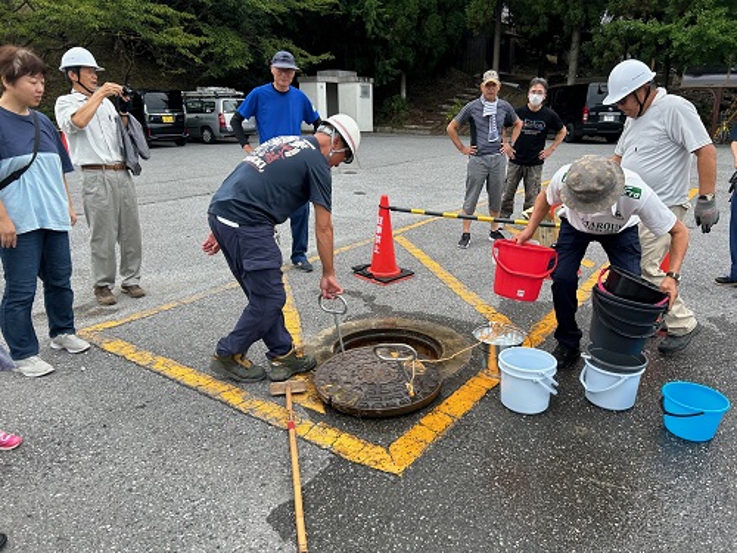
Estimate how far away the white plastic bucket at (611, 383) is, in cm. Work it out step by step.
Endpoints: (578, 378), (639, 387)
Physical size: about 34.4 cm
Apparent size = sqrt((639 - 578)^2 + (387 - 378)^2) = 62 px
Focal length: about 560 px
Depth = focal length * physical size / apparent size = 560 * 34.4 / 62 = 310.7 cm
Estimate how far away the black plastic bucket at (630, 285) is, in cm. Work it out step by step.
Endpoints: (605, 276), (665, 299)
Physical size: about 35.3 cm
Apparent size = sqrt((665 - 605)^2 + (299 - 276)^2) = 64 px
Depth = focal length * physical size / apparent size = 560 * 35.3 / 64 = 308.9 cm
